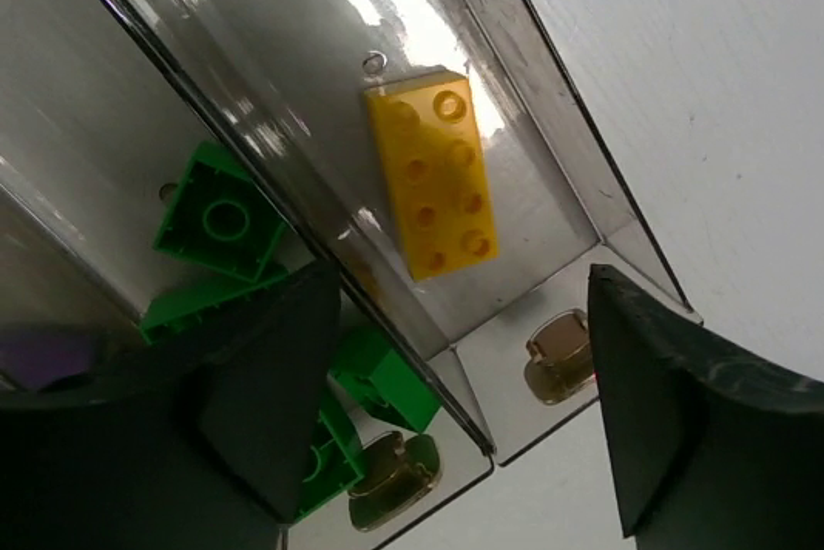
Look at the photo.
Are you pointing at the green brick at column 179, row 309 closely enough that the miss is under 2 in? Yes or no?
no

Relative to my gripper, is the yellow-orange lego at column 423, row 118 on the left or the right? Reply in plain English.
Relative to the gripper, the yellow-orange lego at column 423, row 118 is on the left.

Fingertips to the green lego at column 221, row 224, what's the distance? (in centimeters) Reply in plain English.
The separation between the fingertips and the green lego at column 221, row 224 measures 8.2 cm.

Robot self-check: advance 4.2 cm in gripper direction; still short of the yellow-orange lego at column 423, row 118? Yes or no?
yes

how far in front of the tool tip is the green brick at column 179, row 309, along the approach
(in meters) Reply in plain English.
The axial distance from the jaws to the green brick at column 179, row 309 is 0.013 m.

